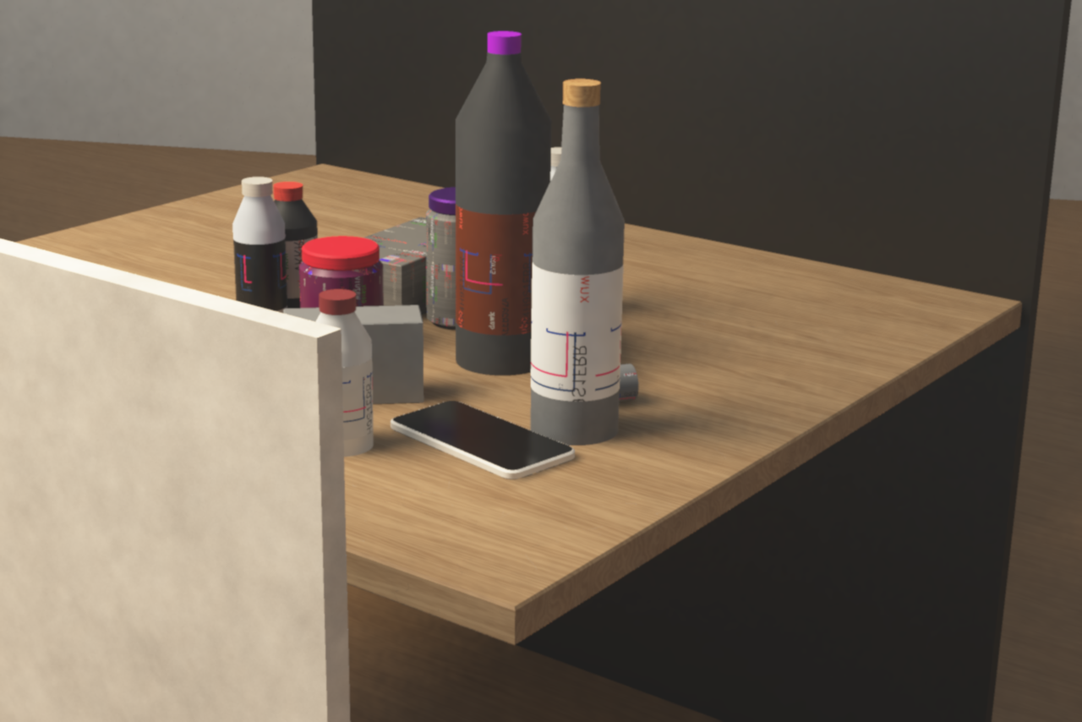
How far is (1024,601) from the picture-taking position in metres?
2.65

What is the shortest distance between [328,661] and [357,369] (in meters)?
0.44

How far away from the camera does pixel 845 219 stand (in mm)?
2026

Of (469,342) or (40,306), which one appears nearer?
(40,306)

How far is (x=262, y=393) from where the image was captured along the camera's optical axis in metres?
1.03

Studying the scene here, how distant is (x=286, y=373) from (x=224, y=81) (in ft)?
14.68

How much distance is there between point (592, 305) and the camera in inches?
58.26

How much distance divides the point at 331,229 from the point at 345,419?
72.0 cm

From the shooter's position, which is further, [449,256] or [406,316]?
[449,256]

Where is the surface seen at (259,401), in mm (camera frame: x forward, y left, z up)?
(1036, 162, -23)

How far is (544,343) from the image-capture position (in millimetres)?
1500

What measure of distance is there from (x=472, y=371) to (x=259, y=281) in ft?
0.84

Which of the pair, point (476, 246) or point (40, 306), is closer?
point (40, 306)

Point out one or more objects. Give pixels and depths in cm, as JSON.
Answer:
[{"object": "phone", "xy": [483, 440], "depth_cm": 150.6}]

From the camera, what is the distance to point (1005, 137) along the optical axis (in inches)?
74.36

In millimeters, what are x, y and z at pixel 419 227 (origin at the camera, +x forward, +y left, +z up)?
(1941, 131, 144)

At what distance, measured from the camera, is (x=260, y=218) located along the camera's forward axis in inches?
69.86

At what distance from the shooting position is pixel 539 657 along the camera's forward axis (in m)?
2.47
